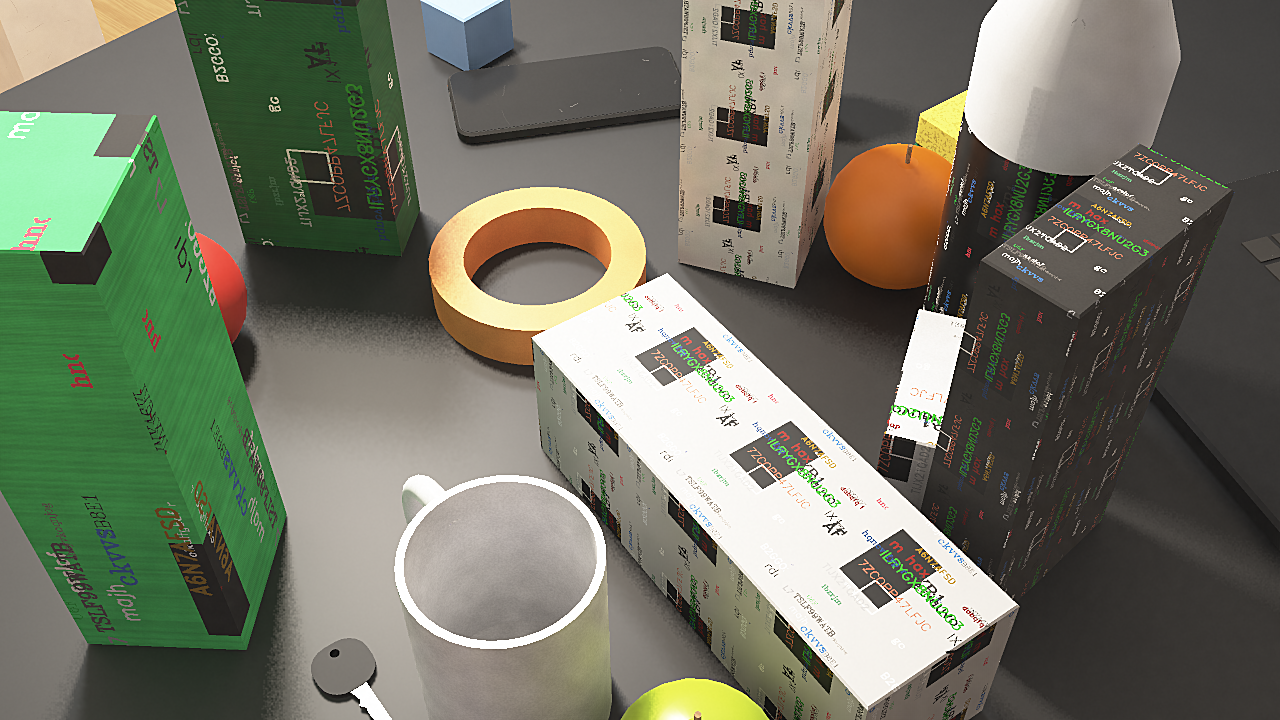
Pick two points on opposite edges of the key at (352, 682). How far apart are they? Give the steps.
True size ≈ 2.0 cm
Edge pixels: (322, 691), (373, 677)
Size in the image = √((373 - 322)² + (691 - 677)²) = 53 px
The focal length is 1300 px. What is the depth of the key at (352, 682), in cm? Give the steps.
Distance from the camera = focal length · true size / size in the image = 1300 · 2.0 / 53 = 49.1 cm
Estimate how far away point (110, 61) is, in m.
0.838
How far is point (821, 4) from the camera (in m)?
0.564
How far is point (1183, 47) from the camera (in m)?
0.842
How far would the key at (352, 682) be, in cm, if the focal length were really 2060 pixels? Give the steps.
Distance from the camera = focal length · true size / size in the image = 2060 · 2.0 / 53 = 77.7 cm
